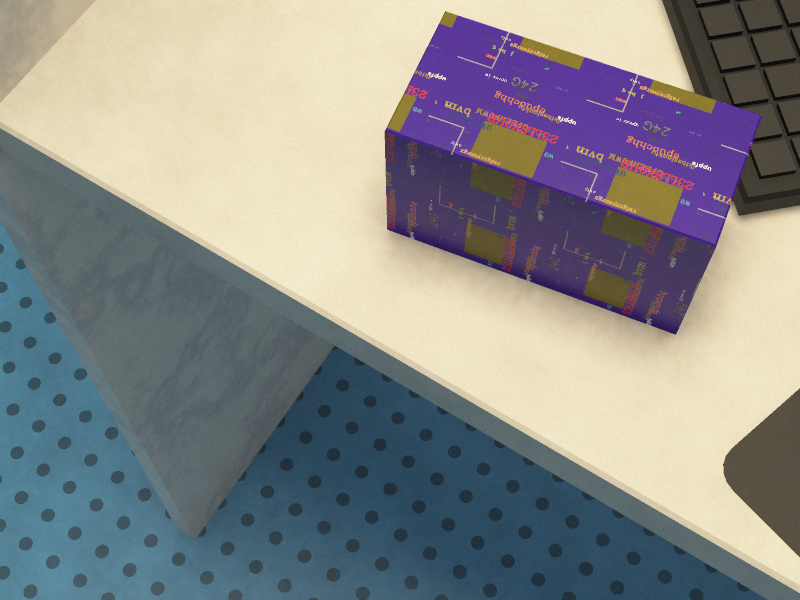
nearest pick (the box at column 563, row 170, the point at column 165, row 297) = the box at column 563, row 170
point-to-point distance the point at column 718, row 216–the box at column 563, row 170 = 59 mm
the point at column 719, row 51 or the point at column 430, row 110 farther away = the point at column 719, row 51
the point at column 714, row 109 z distance from camera = 490 mm
farther-by the point at column 750, row 154 vs the point at column 718, row 216 = 87 mm
